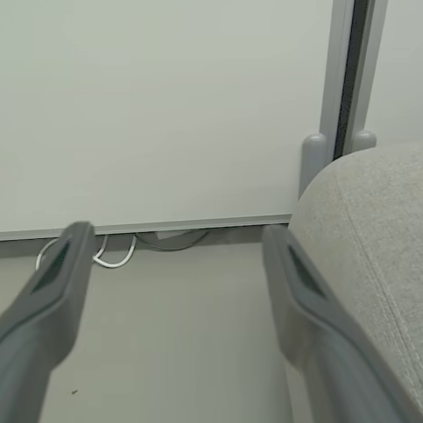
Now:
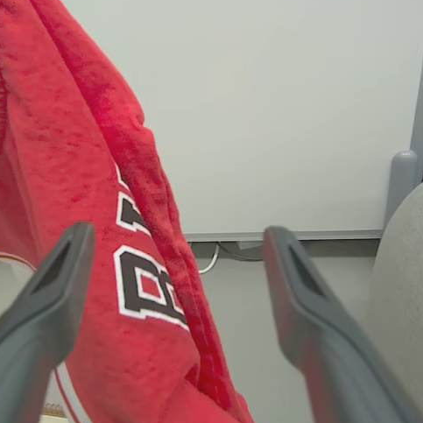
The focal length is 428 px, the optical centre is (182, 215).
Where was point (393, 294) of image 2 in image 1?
hidden
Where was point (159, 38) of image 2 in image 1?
[52, 13]
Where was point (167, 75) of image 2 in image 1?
[64, 55]
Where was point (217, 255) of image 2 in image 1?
[134, 247]
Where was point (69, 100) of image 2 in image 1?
moved
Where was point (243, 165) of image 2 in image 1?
[153, 151]
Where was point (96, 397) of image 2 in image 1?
moved
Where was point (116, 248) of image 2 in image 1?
moved
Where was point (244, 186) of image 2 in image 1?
[157, 174]
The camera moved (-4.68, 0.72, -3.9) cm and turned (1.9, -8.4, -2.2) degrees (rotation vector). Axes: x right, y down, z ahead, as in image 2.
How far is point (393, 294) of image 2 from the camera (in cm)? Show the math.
Match in image 1: hidden, so can't triangulate
Estimated depth ~ 43.3 cm
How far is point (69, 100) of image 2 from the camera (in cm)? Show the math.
Match in image 1: it moved, so can't triangulate
Estimated depth ~ 14.5 cm
